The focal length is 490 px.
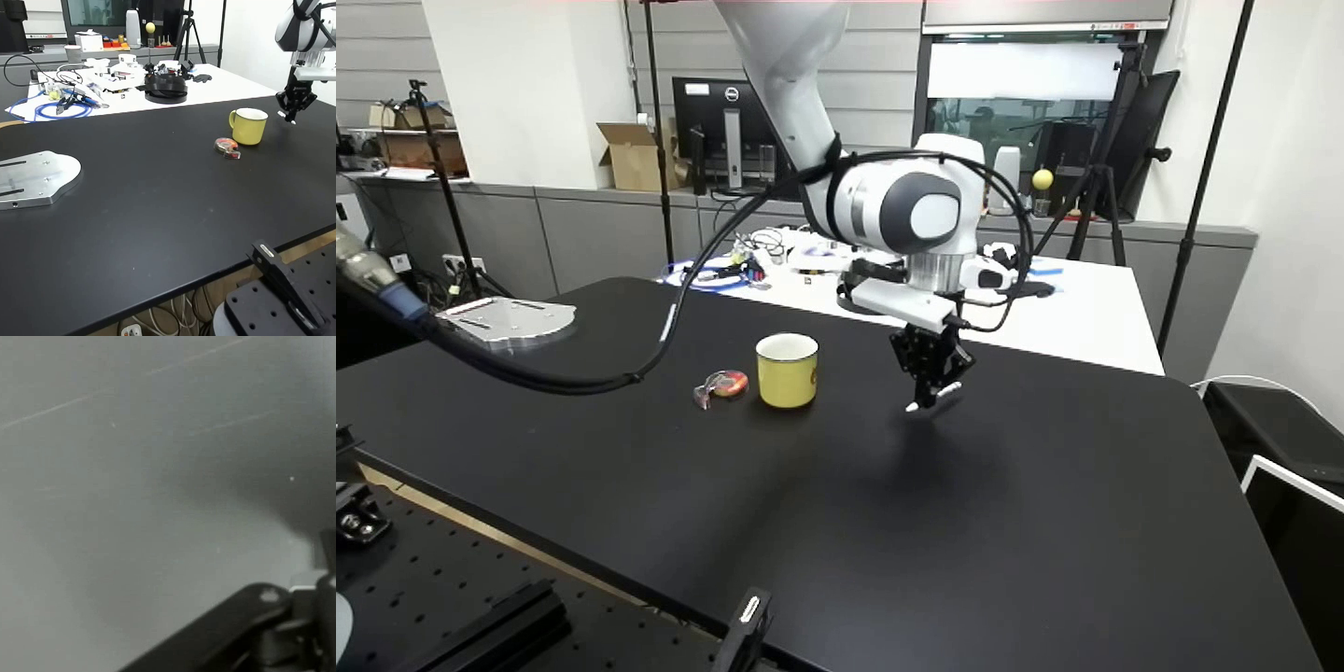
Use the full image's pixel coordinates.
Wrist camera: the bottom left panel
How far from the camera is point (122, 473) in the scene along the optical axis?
0.20 metres

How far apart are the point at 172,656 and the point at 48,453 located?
122 millimetres

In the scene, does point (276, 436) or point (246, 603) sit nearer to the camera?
point (246, 603)

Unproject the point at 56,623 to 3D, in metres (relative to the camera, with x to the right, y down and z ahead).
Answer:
(-0.047, 0.051, 0.226)

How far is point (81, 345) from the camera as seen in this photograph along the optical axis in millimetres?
185

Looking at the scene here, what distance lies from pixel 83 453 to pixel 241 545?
70mm

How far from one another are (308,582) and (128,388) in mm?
103

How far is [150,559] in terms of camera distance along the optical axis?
0.677 feet

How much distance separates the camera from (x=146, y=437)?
7.49 inches

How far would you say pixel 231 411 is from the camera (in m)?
0.18

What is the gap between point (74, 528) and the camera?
0.685 ft

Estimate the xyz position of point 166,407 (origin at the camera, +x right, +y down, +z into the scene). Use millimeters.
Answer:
(0, -35, 185)

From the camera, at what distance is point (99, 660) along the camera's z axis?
22.8 centimetres

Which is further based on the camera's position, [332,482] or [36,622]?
[36,622]

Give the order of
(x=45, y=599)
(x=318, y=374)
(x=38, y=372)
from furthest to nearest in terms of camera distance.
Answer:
1. (x=45, y=599)
2. (x=38, y=372)
3. (x=318, y=374)

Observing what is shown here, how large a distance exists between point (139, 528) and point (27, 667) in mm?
88

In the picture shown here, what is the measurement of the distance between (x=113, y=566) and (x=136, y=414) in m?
0.06

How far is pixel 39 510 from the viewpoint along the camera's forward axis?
0.687 ft

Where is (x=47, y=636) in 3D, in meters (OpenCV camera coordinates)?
(-0.051, 0.058, 0.229)

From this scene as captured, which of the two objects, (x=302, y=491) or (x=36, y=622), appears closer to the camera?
(x=302, y=491)

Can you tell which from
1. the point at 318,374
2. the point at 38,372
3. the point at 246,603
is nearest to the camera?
the point at 246,603

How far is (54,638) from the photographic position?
0.23 meters
